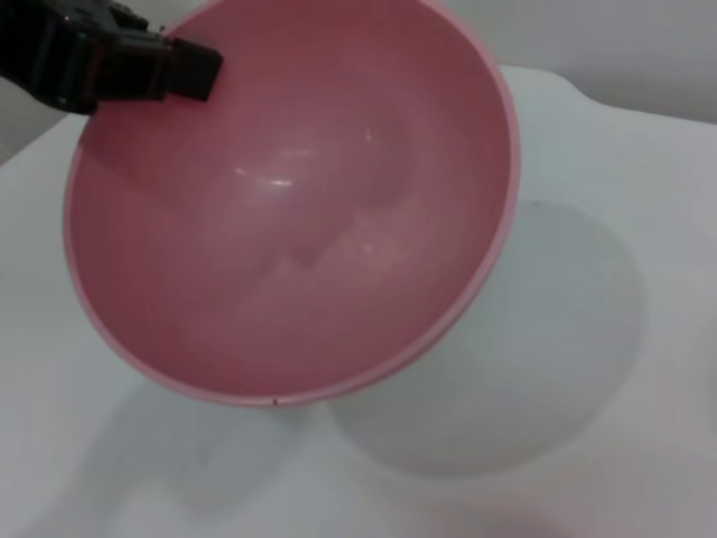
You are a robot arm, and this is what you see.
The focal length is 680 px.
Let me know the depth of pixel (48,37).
About 21.1 cm.
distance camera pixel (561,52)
About 43.0 cm.
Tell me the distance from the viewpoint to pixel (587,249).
About 33.5 cm.
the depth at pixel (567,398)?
About 28.4 cm.
